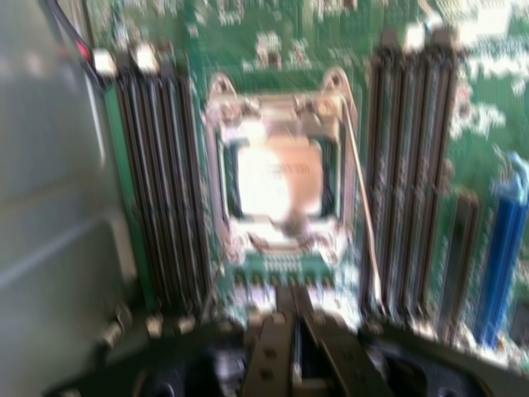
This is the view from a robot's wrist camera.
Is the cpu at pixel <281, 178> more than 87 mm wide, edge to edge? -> no
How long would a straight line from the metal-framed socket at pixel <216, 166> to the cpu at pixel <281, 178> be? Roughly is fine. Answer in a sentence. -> It comes to 36 mm.
